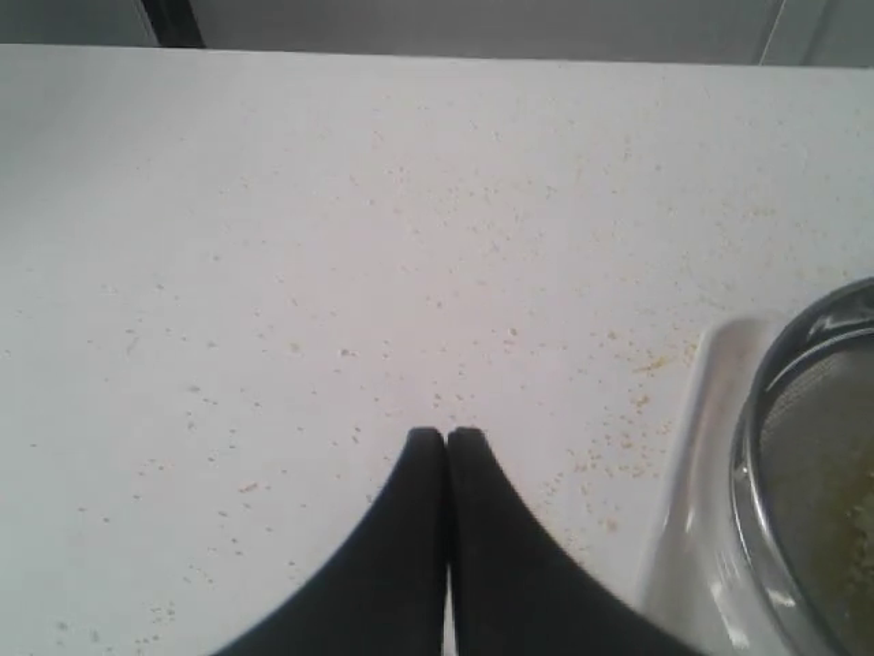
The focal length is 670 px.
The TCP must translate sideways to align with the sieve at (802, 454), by 0.168 metres to the right.
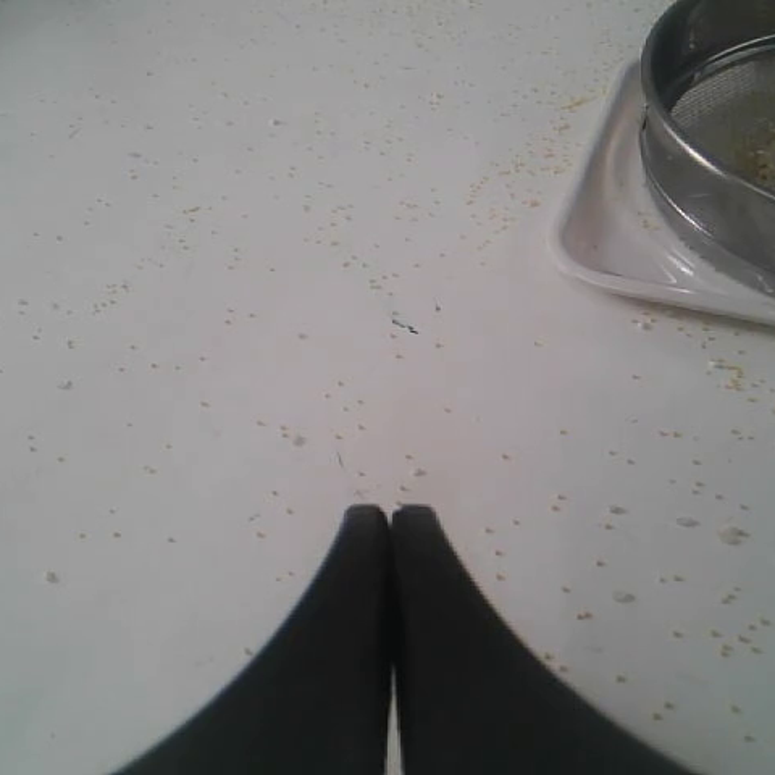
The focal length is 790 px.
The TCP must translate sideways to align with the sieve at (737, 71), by 0.178 metres to the right.
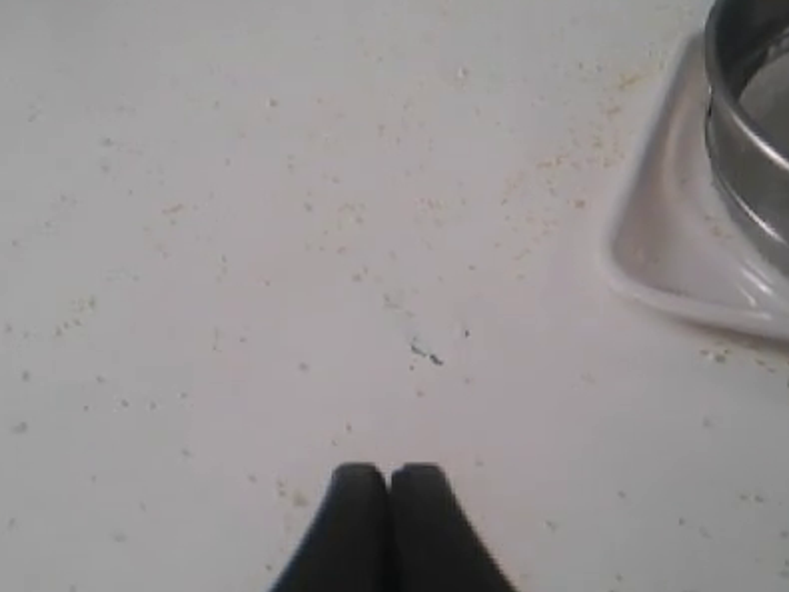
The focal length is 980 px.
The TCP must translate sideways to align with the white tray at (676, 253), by 0.108 metres to the right.
